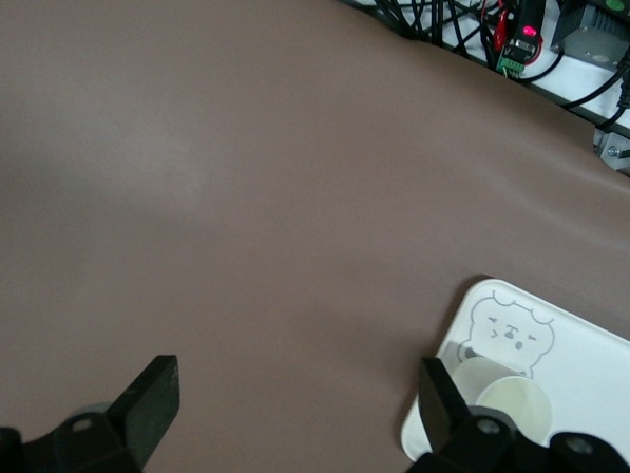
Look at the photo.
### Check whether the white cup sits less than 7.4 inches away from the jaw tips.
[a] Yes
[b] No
[b] No

